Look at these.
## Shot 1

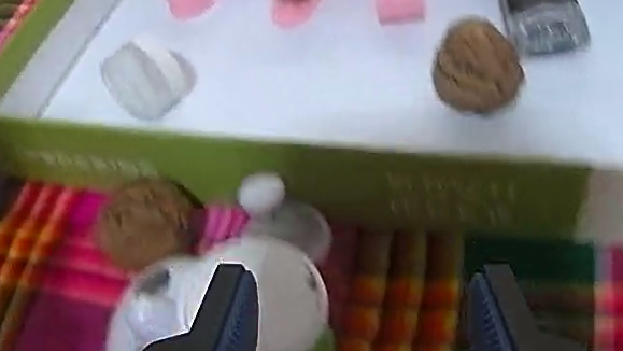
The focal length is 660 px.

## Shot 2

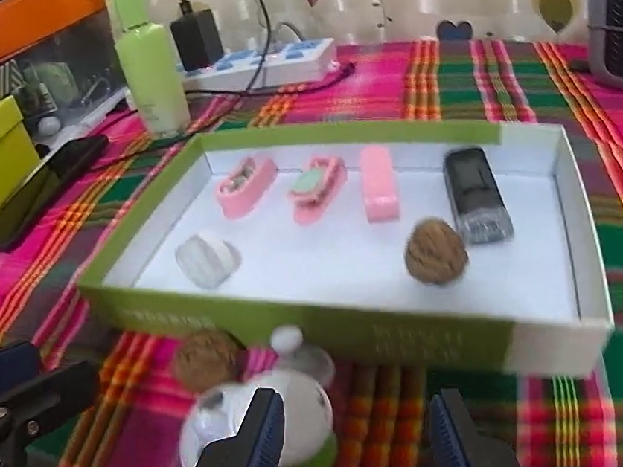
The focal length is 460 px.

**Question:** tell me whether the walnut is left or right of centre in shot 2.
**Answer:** Right

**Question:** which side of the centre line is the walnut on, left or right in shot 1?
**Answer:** Right

